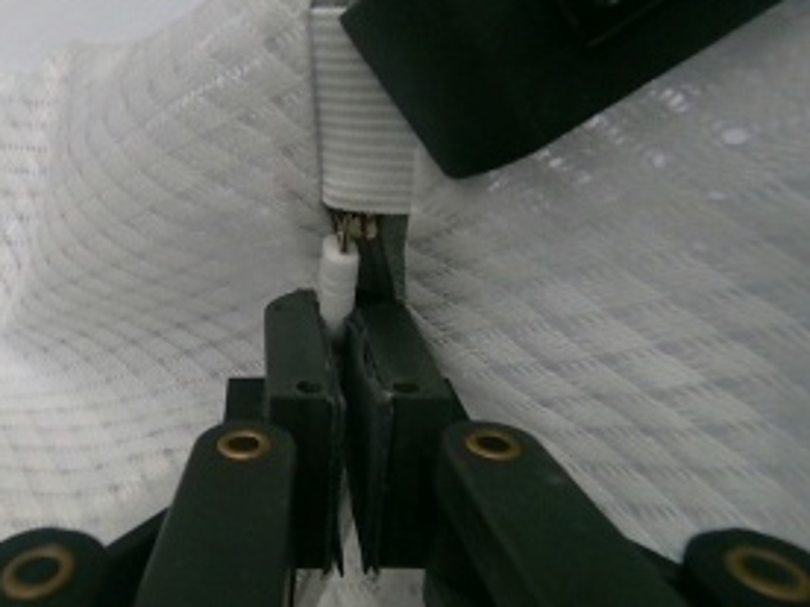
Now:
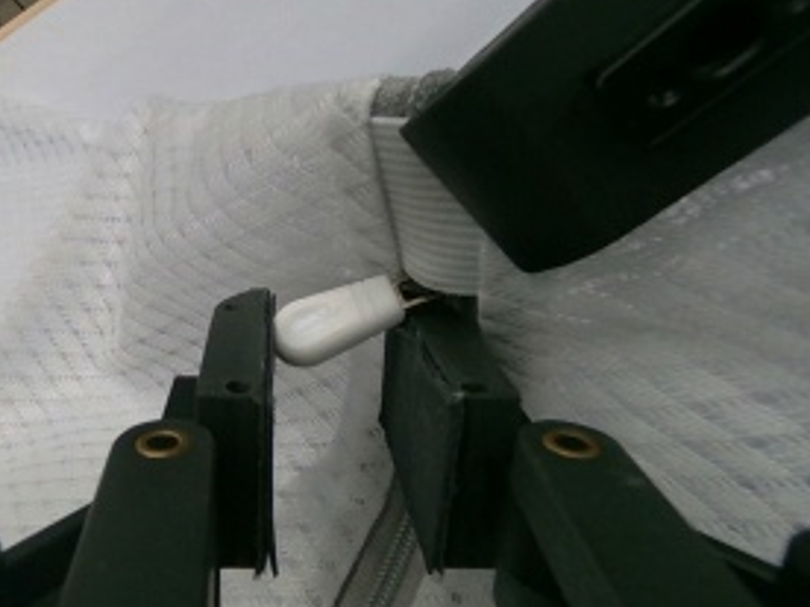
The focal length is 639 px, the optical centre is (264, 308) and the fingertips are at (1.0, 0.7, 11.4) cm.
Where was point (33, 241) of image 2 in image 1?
out of view
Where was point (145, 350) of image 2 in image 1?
[41, 307]
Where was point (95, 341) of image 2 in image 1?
[2, 300]
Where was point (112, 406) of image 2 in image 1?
[22, 370]
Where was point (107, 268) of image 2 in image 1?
[18, 222]
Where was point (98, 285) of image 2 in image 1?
[8, 241]
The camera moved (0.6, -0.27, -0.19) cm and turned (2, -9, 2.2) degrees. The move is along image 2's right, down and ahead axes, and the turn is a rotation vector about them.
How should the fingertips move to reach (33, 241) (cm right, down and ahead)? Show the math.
In image 1: out of view, so can't triangulate
Estimated depth ≈ 21.5 cm
Right of the camera = (x - centre x) × depth / focal length = (33 - 264) × 21.5 / 639 = -7.8 cm
Down from the camera = (y - centre y) × depth / focal length = (241 - 308) × 21.5 / 639 = -2.3 cm
Offset = (right, down, depth) - fingertips = (-7.8, -2.3, 21.5) - (1.0, 0.7, 11.4) = (-8.8, -3.0, 10.1) cm
Is that point where the fingertips would close? no
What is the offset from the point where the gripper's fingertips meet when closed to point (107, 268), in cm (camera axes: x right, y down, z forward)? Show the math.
In image 1: (18, 222)
Lens distortion: small
Without the rotation = (18, 222) rotated by (-2, 9, -2.2) degrees = (126, 255)
Shift in x = 126 - 107 = 19 px
Pixels from centre = 126 - 264 = -138 px
Depth = (focal length × move right - pixels from centre × move ahead) / shift = (639 × 0.6 - (-138) × (-0.19)) / 19 = (383.4 - 26.22) / 19 = 357.18 / 19 = 18.8 cm
Right of the camera = (x - centre x) × depth / focal length = (107 - 264) × 18.8 / 639 = -4.6 cm
Down from the camera = (y - centre y) × depth / focal length = (268 - 308) × 18.8 / 639 = -1.2 cm
Offset = (right, down, depth) - fingertips = (-4.6, -1.2, 18.8) - (1.0, 0.7, 11.4) = (-5.6, -1.9, 7.4) cm
Is that point where the fingertips would close? no
